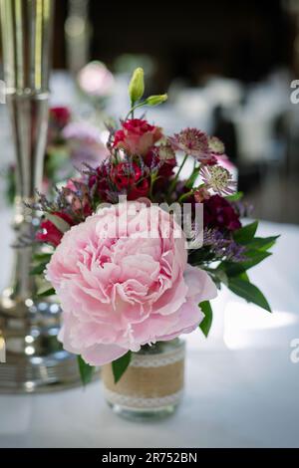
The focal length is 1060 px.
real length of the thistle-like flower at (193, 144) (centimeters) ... 3.6
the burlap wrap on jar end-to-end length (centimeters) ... 7.1
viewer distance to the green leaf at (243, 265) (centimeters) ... 86.8
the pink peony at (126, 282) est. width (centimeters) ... 12.0
